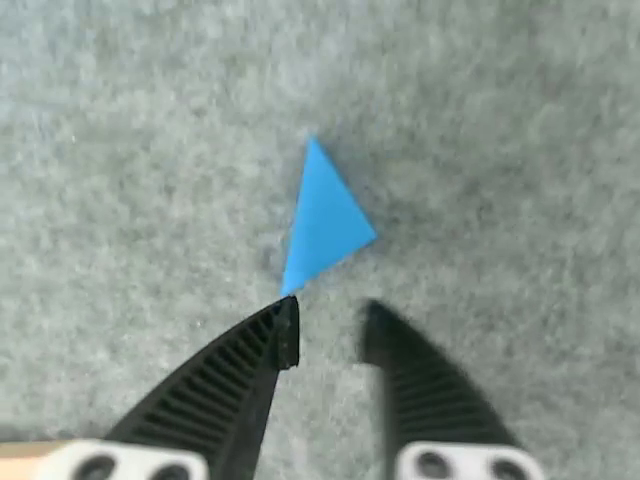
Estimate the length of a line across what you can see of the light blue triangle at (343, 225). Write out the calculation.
Actual span ≈ 2.5 cm
Endpoints: (294, 216), (374, 231)
Span in pixels = √((374 - 294)² + (231 - 216)²) = 81 px
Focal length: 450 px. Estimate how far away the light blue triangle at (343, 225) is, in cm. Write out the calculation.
Depth = focal length × actual span / span in pixels = 450 × 2.5 / 81 = 13.9 cm
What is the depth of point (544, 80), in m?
0.132
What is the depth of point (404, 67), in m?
0.133
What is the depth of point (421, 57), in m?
0.132
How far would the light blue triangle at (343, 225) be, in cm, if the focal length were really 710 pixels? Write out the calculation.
Depth = focal length × actual span / span in pixels = 710 × 2.5 / 81 = 21.9 cm
